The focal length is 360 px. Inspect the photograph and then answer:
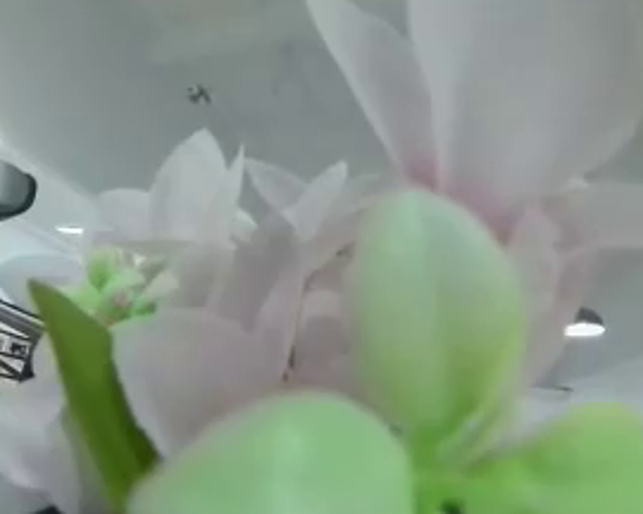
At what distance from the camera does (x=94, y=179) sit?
3.164 m

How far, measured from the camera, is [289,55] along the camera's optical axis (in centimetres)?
287.4

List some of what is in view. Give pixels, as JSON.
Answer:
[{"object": "blossoms", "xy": [432, 374]}]

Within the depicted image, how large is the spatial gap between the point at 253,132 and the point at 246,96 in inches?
20.27

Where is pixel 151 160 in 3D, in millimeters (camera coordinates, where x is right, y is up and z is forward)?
(-1785, 1053, 3456)

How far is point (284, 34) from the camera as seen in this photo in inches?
105.19

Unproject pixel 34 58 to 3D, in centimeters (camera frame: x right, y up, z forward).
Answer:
(-236.1, 175.9, 220.7)

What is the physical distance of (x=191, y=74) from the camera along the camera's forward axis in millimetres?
3118

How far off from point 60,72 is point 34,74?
0.236 m

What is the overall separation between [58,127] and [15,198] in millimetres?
3518

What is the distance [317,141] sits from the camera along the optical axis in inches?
152.80

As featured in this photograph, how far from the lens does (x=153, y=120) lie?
321.9 centimetres

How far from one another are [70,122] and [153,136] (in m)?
0.860

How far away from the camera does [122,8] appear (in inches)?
95.15

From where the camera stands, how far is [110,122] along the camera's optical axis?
9.714 ft
